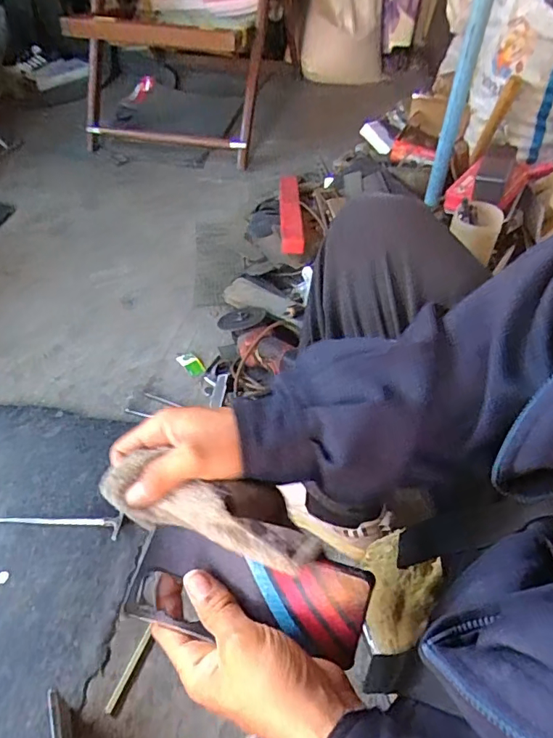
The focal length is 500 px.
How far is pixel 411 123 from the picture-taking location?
100.5cm

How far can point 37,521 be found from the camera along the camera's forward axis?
0.762 metres

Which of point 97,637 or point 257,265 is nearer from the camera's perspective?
point 97,637

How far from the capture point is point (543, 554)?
12.94 inches

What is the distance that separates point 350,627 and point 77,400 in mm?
751

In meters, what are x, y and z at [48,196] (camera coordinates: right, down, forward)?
(-0.588, -0.444, 1.276)

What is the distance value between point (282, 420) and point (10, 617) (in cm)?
56.2

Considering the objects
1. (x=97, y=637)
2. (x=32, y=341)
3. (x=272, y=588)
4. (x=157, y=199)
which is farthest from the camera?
(x=157, y=199)

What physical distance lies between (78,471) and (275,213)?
0.739m

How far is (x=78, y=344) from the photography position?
3.387 feet

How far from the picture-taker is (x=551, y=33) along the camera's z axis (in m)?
0.797

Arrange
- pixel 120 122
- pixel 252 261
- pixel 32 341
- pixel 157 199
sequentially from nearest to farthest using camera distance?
pixel 32 341 < pixel 252 261 < pixel 157 199 < pixel 120 122

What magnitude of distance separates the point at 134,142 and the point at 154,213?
21.2 centimetres

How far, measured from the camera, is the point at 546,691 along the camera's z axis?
0.561ft

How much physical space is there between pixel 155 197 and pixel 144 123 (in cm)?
31.3

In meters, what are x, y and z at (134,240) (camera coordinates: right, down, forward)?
(-0.360, -0.326, 1.255)

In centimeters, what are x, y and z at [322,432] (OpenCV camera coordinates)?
(3.3, 4.5, 35.3)

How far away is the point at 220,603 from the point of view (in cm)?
33.0

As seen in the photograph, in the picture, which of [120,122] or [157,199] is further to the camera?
[120,122]

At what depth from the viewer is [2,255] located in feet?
3.800

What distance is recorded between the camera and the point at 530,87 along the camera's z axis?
2.739 feet

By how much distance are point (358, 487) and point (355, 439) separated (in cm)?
3.7
